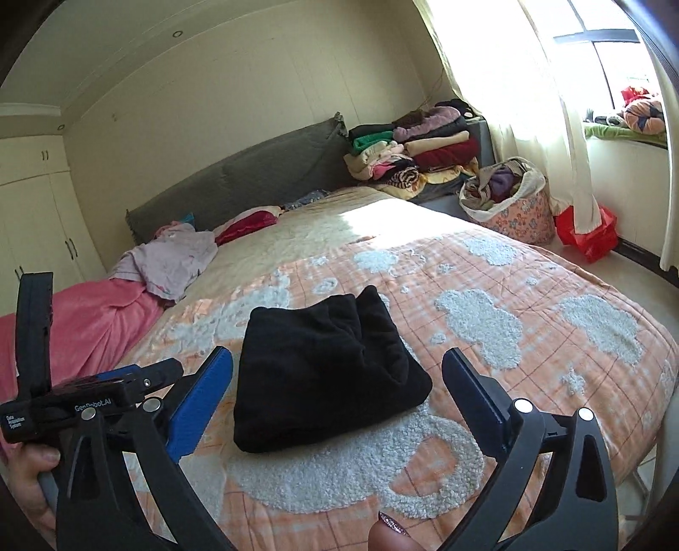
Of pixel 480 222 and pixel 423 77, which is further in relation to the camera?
pixel 423 77

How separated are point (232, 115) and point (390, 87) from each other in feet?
4.99

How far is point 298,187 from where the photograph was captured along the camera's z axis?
6.553 ft

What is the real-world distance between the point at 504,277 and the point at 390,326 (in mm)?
223

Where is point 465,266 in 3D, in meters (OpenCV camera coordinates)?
(0.233, -0.021, 0.436)

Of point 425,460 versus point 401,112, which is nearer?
point 425,460

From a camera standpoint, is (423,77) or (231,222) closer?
(231,222)

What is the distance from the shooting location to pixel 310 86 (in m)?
1.91

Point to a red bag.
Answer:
[597, 245]

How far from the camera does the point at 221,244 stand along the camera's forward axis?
1596mm

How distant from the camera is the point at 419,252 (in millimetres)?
549

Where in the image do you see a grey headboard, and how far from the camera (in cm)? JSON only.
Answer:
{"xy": [255, 170], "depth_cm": 193.6}

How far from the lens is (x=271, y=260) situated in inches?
34.32

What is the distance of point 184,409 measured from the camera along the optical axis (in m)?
0.07

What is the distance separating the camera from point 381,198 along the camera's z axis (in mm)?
1158

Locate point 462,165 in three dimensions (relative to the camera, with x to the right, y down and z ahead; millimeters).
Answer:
(860, -773, 1530)

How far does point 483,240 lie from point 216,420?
59.4 centimetres

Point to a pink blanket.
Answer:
(88, 321)

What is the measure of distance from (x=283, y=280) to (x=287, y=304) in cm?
13.8

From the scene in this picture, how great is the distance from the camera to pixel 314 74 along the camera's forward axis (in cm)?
186.8
